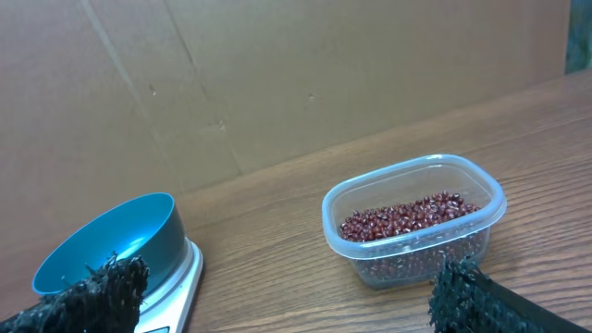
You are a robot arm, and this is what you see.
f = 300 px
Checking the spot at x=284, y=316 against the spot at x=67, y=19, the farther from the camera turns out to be the spot at x=67, y=19.
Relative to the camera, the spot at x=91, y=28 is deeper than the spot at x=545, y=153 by 156 mm.
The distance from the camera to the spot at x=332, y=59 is 560 mm.
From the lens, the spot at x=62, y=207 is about 699 mm away.
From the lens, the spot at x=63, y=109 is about 605 mm away.
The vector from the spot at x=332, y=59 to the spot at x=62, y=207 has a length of 698 mm.
